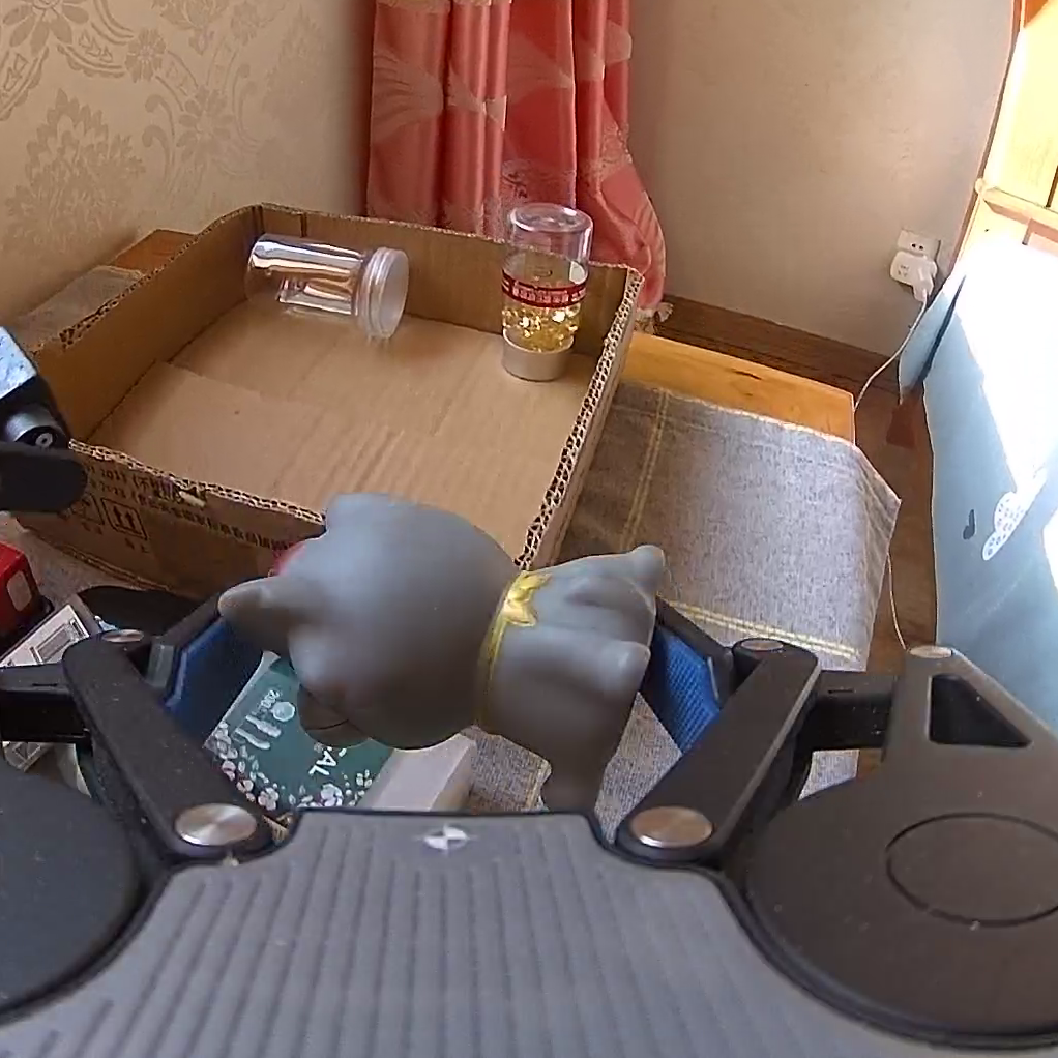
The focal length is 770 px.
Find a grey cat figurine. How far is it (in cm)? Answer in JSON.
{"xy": [410, 626], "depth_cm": 11.4}
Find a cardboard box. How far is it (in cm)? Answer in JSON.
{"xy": [221, 416], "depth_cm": 39.2}
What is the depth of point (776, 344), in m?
1.450
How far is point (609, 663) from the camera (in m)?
0.109
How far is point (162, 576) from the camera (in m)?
0.313
